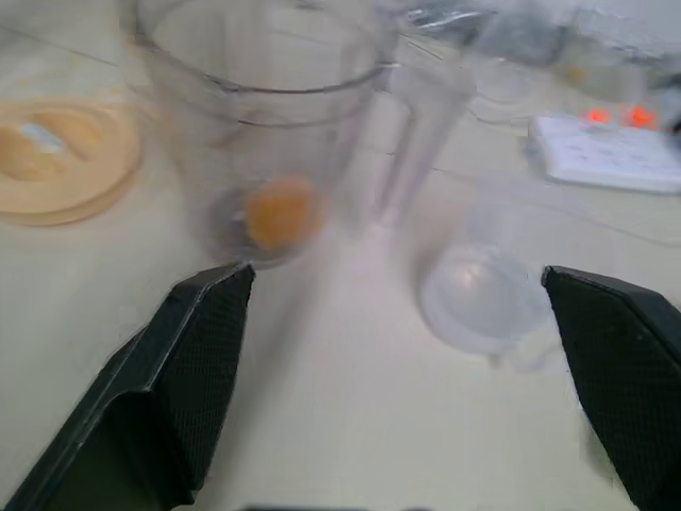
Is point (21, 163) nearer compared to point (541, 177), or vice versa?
point (21, 163)

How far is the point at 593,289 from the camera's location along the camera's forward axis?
80mm

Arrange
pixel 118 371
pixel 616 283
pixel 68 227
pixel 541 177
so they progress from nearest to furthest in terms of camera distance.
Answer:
1. pixel 118 371
2. pixel 616 283
3. pixel 68 227
4. pixel 541 177

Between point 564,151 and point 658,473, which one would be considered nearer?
point 658,473

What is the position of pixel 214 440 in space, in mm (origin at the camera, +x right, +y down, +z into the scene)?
(-22, 33, 75)

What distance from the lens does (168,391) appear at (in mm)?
59

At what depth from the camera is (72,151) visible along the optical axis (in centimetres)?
33.8

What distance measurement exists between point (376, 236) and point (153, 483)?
31.3cm

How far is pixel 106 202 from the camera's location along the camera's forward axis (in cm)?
33.0

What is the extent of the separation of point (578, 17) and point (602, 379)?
63.8 centimetres

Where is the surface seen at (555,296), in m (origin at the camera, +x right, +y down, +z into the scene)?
(0.050, 0.010, 0.095)

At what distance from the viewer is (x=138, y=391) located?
5.5 cm

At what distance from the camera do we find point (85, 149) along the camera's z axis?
1.135 feet

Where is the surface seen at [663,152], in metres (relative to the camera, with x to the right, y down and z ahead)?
(0.399, -0.123, 0.510)

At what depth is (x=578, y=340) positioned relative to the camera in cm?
8.5

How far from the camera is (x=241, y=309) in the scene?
9.4cm

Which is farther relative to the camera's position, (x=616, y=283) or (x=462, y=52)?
(x=462, y=52)

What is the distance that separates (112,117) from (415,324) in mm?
324

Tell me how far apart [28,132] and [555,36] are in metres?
0.606

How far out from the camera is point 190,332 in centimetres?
6.5

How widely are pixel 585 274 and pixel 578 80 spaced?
1.977 ft

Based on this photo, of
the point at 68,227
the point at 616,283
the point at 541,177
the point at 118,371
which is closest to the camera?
the point at 118,371
